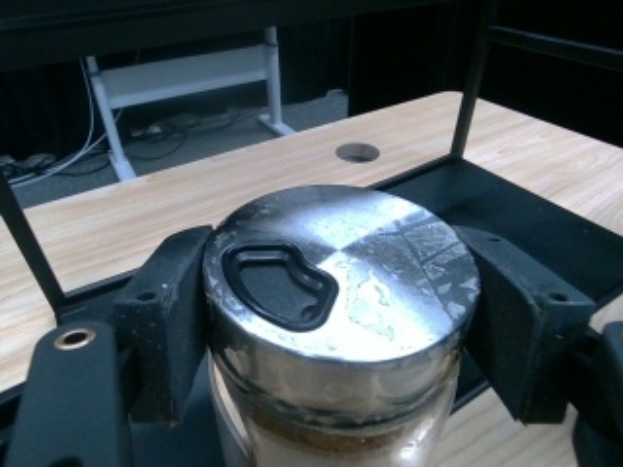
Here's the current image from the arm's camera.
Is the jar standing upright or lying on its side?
The jar is standing upright.

Which of these is closer to the viewer: the metal lid at (341, 267) or the spot at (205, 181)?
the metal lid at (341, 267)

Distance, the spot at (4, 53) to the metal lid at (341, 267)? In centimetres, please.
21.2 cm

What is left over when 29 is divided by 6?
The remainder is 5, because 6 times 4 is 24.

Is the spot at (96, 213) nearer to the camera than the spot at (4, 53), or the other way round?
the spot at (4, 53)

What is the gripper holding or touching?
The gripper's fingers are on either side of a jar's shiny metal lid.

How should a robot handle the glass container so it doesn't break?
Grip gently and keep it upright.

